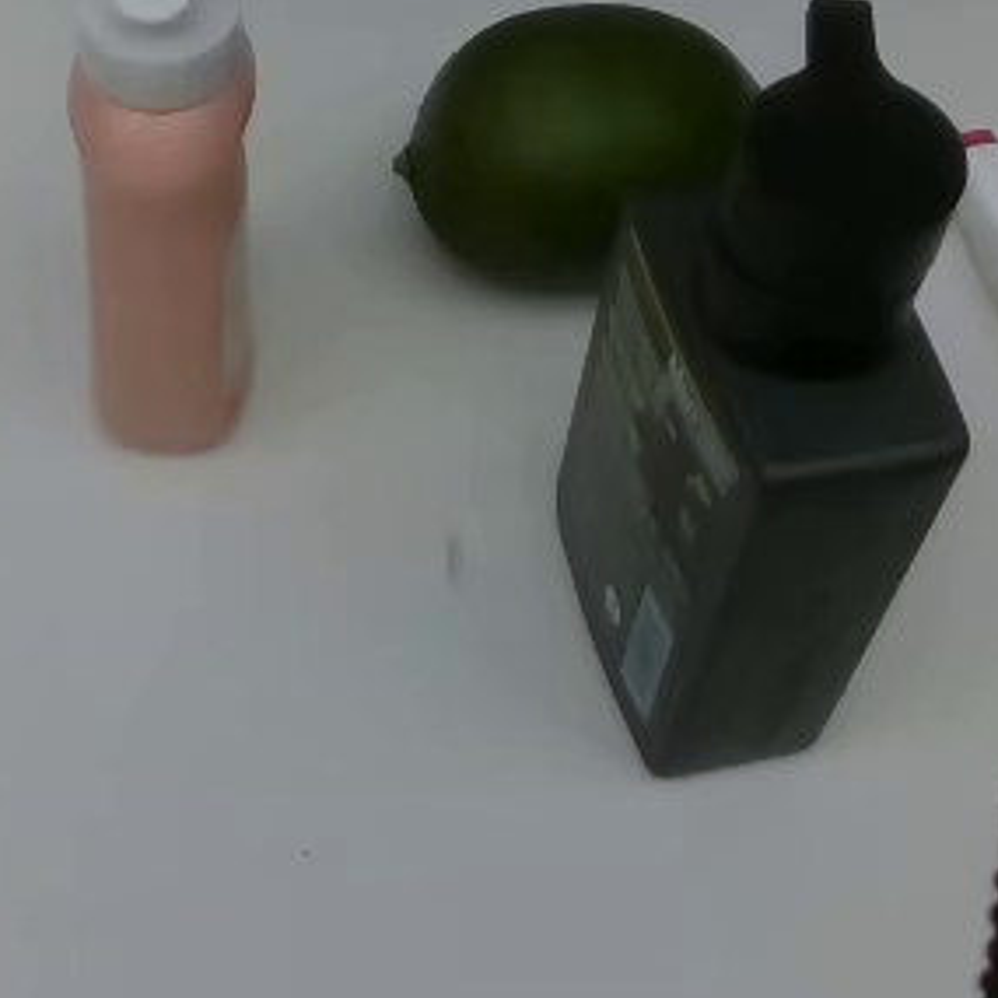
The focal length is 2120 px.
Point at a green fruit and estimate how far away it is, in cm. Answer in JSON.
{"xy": [572, 106], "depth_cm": 43.1}
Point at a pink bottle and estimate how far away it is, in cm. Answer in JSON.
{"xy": [159, 78], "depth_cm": 35.3}
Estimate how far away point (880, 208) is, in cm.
29.0
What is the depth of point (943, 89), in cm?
50.3
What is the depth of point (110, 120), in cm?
36.0
